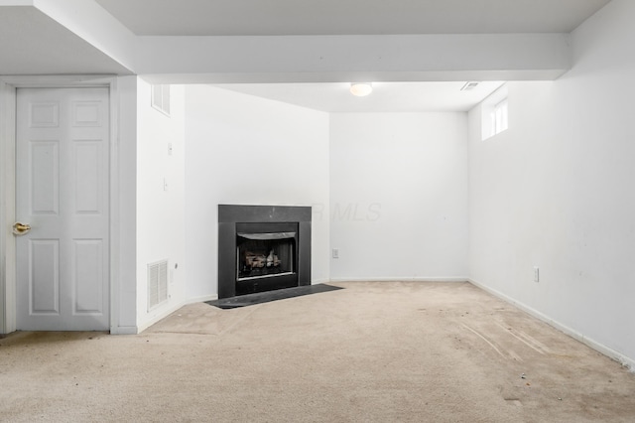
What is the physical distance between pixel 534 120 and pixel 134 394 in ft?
12.3

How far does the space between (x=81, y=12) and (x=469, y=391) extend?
3.08 meters

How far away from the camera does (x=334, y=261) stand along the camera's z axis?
583cm

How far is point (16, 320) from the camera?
3256mm

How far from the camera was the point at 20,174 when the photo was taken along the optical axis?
128 inches

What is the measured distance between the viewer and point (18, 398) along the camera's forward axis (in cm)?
205

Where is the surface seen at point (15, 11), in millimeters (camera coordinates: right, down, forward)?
(-1543, -1021, 2117)

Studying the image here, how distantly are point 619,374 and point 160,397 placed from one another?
8.22ft

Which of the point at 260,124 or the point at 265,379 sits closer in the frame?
the point at 265,379

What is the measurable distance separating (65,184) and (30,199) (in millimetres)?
309

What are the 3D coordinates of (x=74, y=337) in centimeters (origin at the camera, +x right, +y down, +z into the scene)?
(-181, 93, 308)

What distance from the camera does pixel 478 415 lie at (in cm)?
185

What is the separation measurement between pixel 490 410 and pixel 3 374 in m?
2.62

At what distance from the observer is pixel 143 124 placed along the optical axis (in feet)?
10.8

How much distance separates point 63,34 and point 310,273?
3.81 meters

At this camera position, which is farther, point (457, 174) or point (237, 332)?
point (457, 174)

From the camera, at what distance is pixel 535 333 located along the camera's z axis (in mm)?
3197

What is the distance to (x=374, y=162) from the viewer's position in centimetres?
587

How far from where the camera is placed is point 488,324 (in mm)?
3461

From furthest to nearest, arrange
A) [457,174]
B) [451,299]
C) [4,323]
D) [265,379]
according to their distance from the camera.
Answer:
[457,174]
[451,299]
[4,323]
[265,379]

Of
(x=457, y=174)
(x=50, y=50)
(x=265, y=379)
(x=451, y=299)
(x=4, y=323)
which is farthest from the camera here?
(x=457, y=174)

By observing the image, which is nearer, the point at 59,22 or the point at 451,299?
the point at 59,22

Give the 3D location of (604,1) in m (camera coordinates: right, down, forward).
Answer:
(1.86, -1.36, 2.68)
